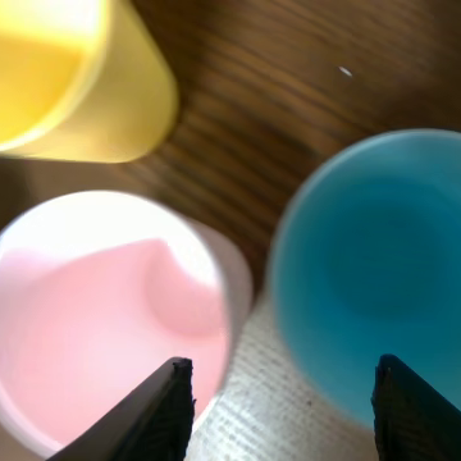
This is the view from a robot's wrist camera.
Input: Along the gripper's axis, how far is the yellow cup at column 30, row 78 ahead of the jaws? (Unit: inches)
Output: Approximately 4.1 in.
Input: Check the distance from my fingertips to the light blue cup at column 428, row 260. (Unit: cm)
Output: Approximately 11.0 cm.
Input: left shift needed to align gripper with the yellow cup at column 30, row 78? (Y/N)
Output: Y.
